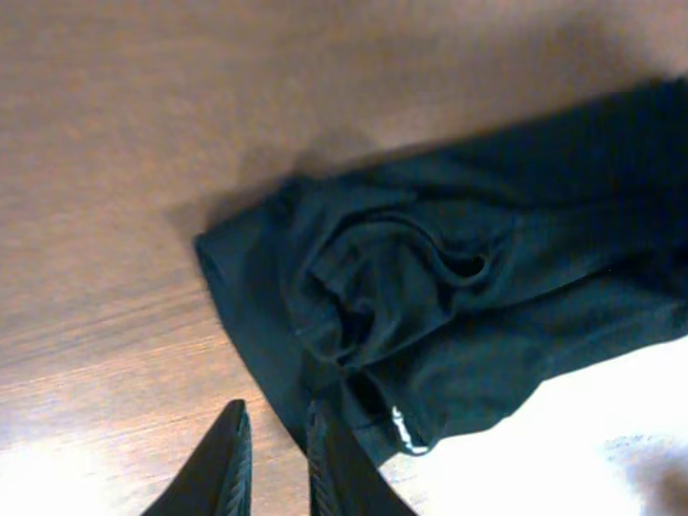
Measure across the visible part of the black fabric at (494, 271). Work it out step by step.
Actual span: about 19.2 cm
Edge pixels: (460, 144), (527, 394)
Span in pixels = sqrt((527 - 460)^2 + (394 - 144)^2) = 259 px
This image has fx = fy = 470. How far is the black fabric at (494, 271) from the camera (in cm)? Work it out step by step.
Depth = focal length * actual span / span in pixels = 470 * 19.2 / 259 = 34.8 cm
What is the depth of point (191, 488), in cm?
6.1
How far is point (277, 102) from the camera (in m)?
0.320
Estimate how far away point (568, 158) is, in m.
0.349
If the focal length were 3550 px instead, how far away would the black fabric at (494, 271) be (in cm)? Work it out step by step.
Depth = focal length * actual span / span in pixels = 3550 * 19.2 / 259 = 263.2 cm
